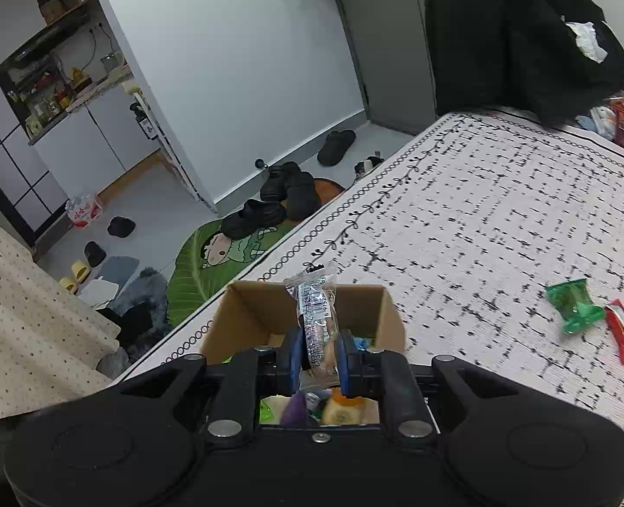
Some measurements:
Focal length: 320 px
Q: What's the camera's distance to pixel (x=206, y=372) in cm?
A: 8.7 cm
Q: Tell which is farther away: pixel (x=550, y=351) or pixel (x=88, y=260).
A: pixel (x=88, y=260)
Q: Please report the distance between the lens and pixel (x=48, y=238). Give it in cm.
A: 207.4 cm
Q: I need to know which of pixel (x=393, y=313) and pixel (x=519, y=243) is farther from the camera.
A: pixel (x=519, y=243)
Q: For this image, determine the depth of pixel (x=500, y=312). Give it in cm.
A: 28.6 cm
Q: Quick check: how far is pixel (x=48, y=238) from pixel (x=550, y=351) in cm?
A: 308.4 cm
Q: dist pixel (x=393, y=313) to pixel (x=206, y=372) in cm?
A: 18.9 cm
